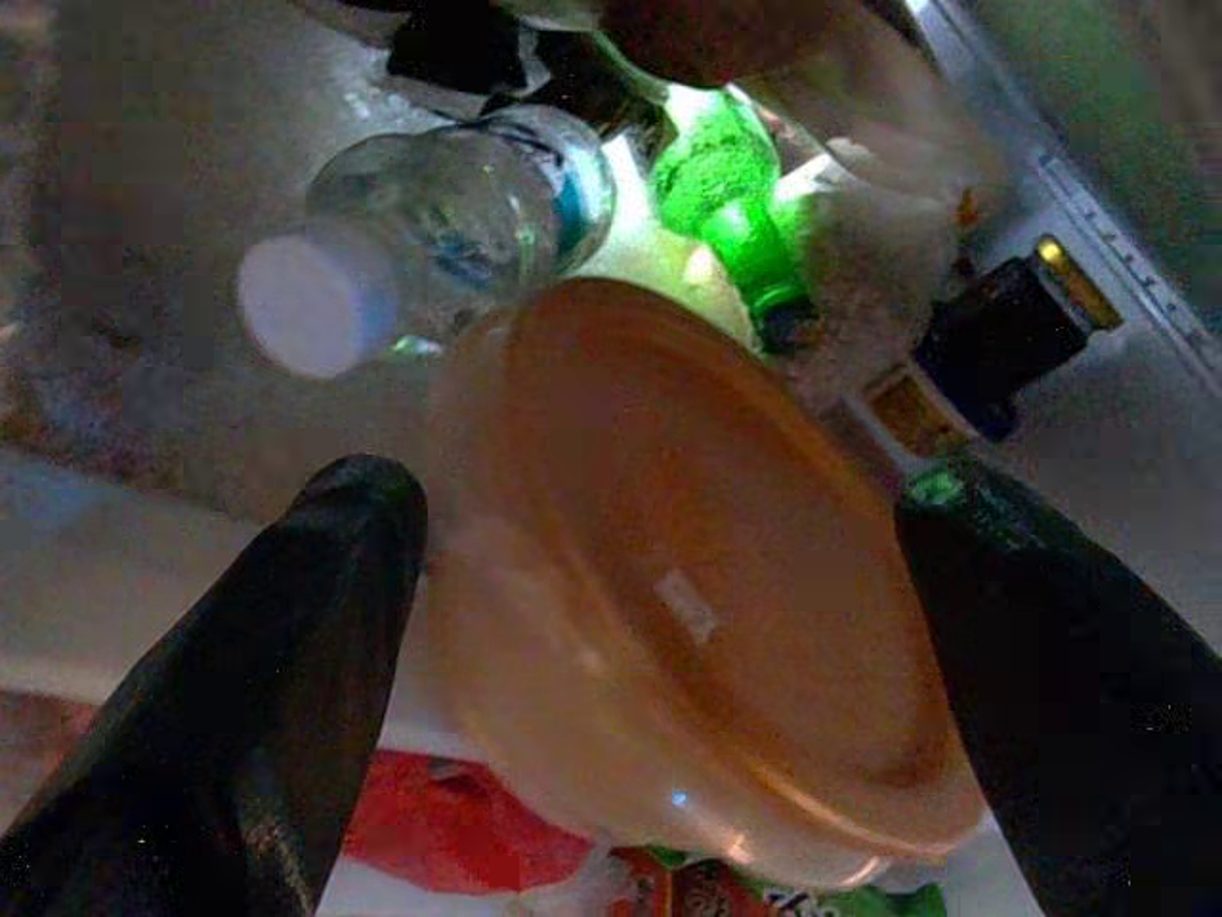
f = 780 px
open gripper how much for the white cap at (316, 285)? 3cm
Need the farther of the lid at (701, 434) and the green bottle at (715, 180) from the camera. The green bottle
